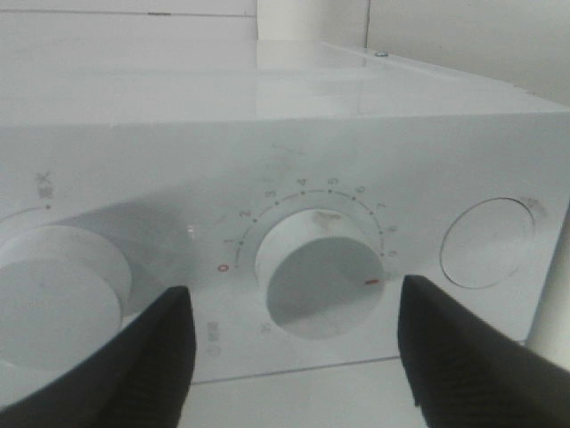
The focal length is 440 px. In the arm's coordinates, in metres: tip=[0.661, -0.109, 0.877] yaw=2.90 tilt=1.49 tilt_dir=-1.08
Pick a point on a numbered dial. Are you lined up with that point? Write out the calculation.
Numbered dial: at (316, 272)
Going straight down, the gripper lands at: (286, 313)
Offset right in the picture ≈ 0.002 m
Offset up in the picture ≈ 0.011 m
Picture right, in the arm's axes = (cos(yaw), sin(yaw)) = (cos(2.90), sin(2.90)) = (-0.971, 0.239)
Picture up, in the arm's axes = (-sin(yaw), cos(yaw)) = (-0.239, -0.971)
Move = offset right × picture right + offset up × picture up = 0.002 × (-0.971, 0.239) + 0.011 × (-0.239, -0.971) = (-0.005, -0.010) m
New position = tip + move = (0.661, -0.109) + (-0.005, -0.010) = (0.656, -0.119) m
Length of the move = √((-0.005)² + (-0.010)²) = 0.011 m
Lined up (within 0.02 m)? 0.011 < 0.02, so yes
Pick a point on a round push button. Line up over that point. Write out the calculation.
Round push button: at (487, 242)
Going straight down, the gripper lands at: (286, 313)
Offset right in the picture ≈ -0.010 m, after correcting for the viewing angle (in raw pixels, the point is right of the landing spot)
Offset up in the picture ≈ 0.027 m
Picture right, in the arm's axes = (cos(yaw), sin(yaw)) = (cos(2.90), sin(2.90)) = (-0.971, 0.239)
Picture up, in the arm's axes = (-sin(yaw), cos(yaw)) = (-0.239, -0.971)
Move = offset right × picture right + offset up × picture up = -0.010 × (-0.971, 0.239) + 0.027 × (-0.239, -0.971) = (0.003, -0.029) m
New position = tip + move = (0.661, -0.109) + (0.003, -0.029) = (0.664, -0.138) m
Length of the move = √(0.003² + (-0.029)²) = 0.029 m
Lined up to begin with (within 0.02 m)? 0.029 ≥ 0.02, so no
